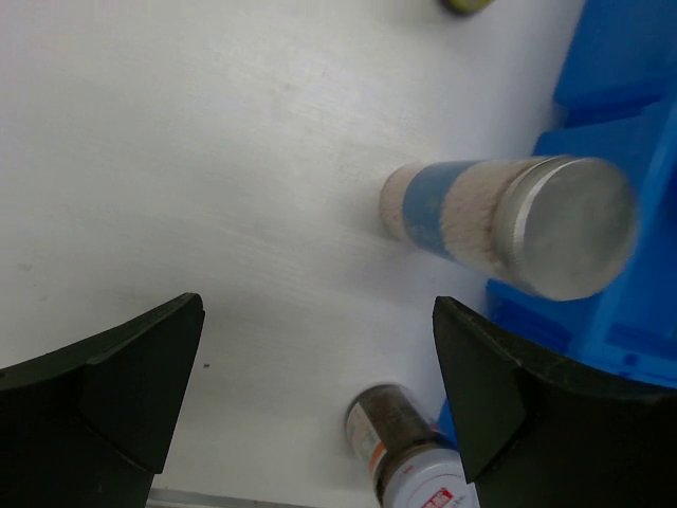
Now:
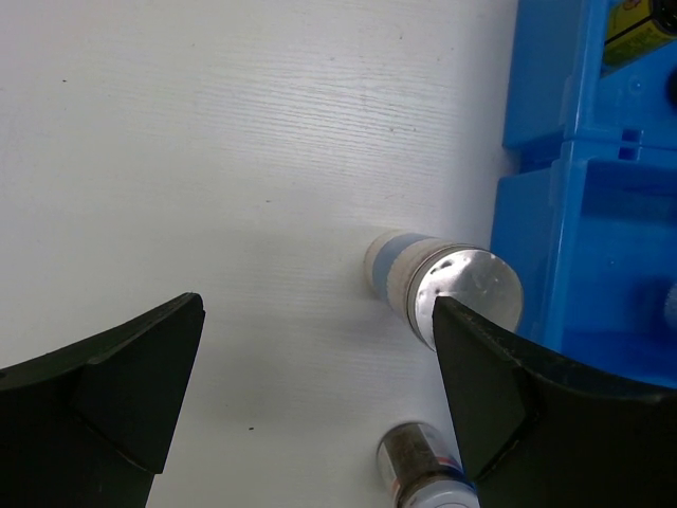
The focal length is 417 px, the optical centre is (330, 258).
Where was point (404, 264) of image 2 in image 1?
[483, 178]
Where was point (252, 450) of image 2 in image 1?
[203, 392]
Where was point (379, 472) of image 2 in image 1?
[344, 435]
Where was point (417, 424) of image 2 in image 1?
[398, 387]
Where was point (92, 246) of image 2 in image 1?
[36, 86]
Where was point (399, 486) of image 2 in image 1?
[385, 451]
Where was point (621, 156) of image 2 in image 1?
out of view
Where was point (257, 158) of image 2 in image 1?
[285, 30]
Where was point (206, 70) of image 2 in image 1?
out of view
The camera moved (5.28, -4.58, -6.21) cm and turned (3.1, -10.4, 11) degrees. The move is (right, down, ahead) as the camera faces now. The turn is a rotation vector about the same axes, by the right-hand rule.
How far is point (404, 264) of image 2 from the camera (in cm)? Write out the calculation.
In image 1: (483, 178)
Lens distortion: small
Without the rotation = (483, 178) rotated by (-3.1, 10.4, -11) degrees = (555, 158)
Disparity in x = 555 - 404 = 151 px
Pixels from centre = 555 - 330 = 225 px
Depth = (focal length · move right - pixels from centre · move ahead) / disparity = (417 · 5.28 - 225 · (-6.21)) / 151 = (2201.76 - (-1397.25)) / 151 = 3599.01 / 151 = 23.8 cm
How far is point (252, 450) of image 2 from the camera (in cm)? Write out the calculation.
In image 1: (203, 392)
Lens distortion: small
Without the rotation = (203, 392) rotated by (-3.1, 10.4, -11) degrees = (309, 427)
Disparity in x = 309 - 252 = 57 px
Pixels from centre = 309 - 330 = -21 px
Depth = (focal length · move right - pixels from centre · move ahead) / disparity = (417 · 5.28 - (-21) · (-6.21)) / 57 = (2201.76 - 130.41) / 57 = 2071.35 / 57 = 36.3 cm
